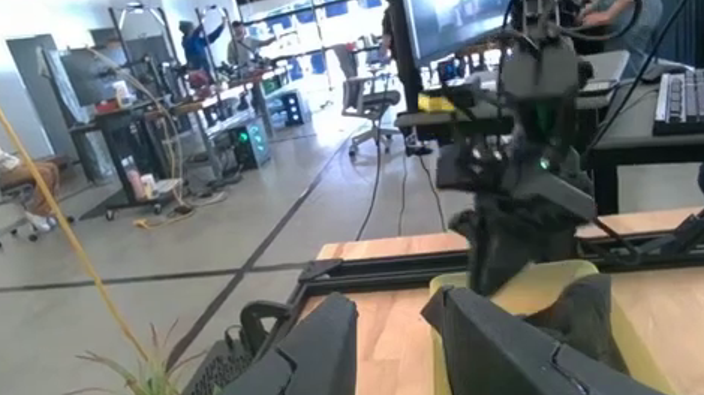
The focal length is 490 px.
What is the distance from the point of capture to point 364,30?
522.1 cm

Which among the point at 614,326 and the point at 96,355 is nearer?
the point at 614,326

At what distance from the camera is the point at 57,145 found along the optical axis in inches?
203.26

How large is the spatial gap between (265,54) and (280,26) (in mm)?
344

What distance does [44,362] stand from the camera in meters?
2.41

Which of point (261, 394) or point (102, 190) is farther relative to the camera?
point (102, 190)

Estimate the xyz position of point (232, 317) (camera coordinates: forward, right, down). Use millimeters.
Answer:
(2446, -608, 616)

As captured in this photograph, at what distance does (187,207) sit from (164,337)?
7.007ft

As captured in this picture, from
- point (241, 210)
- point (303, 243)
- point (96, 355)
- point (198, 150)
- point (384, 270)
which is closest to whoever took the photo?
point (384, 270)

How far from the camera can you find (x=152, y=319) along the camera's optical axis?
261.4 cm

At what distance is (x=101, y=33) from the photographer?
4935mm

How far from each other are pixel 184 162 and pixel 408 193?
8.180 feet

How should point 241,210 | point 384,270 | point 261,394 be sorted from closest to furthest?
1. point 261,394
2. point 384,270
3. point 241,210

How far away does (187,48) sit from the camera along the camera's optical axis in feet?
16.41

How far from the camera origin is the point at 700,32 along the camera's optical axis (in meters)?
4.04

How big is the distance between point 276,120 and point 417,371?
5.51 metres

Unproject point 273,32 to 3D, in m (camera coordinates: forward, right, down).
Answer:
(5.355, -0.861, -1.803)

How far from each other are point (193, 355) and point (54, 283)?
1.79 metres

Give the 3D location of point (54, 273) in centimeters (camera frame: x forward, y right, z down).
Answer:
(353.6, -220.3, 56.1)

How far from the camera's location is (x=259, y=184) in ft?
15.21

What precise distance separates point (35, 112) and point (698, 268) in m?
5.89

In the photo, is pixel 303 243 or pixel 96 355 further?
pixel 303 243

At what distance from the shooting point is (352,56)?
200.65 inches
